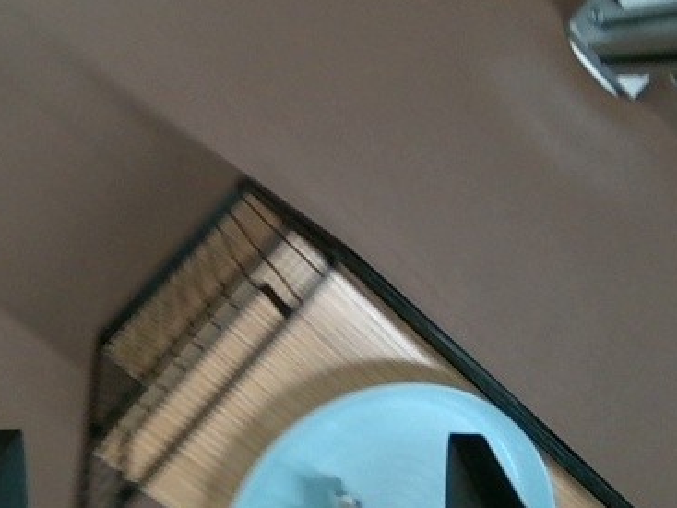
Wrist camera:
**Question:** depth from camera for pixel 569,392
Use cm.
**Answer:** Pixel 569,392 sits about 60.8 centimeters away.

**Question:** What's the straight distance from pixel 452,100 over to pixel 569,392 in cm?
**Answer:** Approximately 26.0 centimeters.

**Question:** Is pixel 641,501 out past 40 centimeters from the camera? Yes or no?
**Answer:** Yes

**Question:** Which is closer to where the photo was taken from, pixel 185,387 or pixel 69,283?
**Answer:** Should be pixel 185,387.

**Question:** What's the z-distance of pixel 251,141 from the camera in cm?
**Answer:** Its depth is about 49.8 centimeters.

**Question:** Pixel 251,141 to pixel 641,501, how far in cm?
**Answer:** Roughly 45.8 centimeters.

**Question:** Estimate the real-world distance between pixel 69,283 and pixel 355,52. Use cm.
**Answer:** They're about 25.8 centimeters apart.

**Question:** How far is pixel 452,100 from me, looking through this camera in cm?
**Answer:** Close to 53.0 centimeters.

